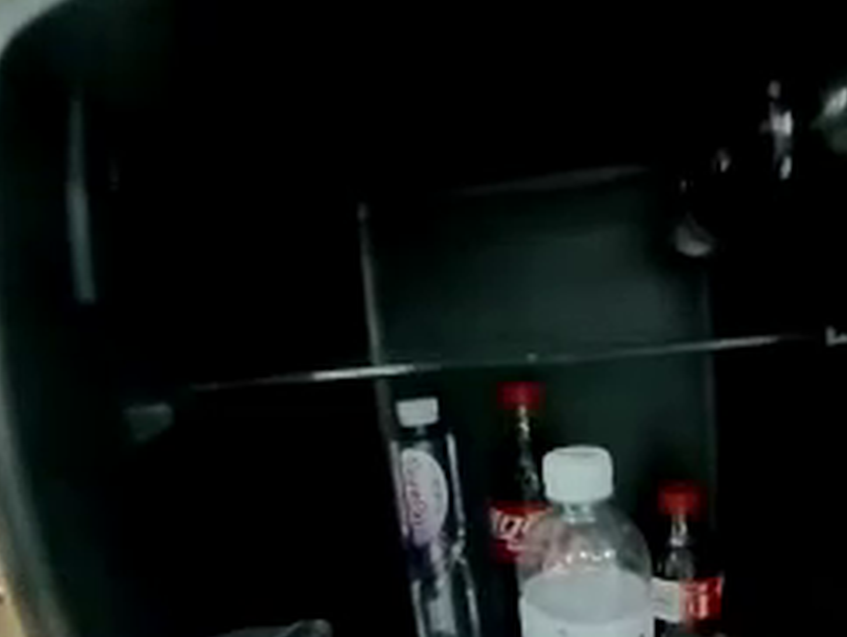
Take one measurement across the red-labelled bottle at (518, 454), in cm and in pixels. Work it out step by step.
Physical size ≈ 12.4 cm
Opposite edges: (518, 383), (518, 554)
Apparent size = 554 − 383 = 171 px
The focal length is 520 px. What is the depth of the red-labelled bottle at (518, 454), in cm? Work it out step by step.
Depth = focal length × physical size / apparent size = 520 × 12.4 / 171 = 37.7 cm
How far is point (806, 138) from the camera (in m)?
0.149
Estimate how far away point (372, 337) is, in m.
0.436
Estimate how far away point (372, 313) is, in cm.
43.6
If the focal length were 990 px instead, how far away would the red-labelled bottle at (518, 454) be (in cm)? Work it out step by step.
Depth = focal length × physical size / apparent size = 990 × 12.4 / 171 = 71.8 cm
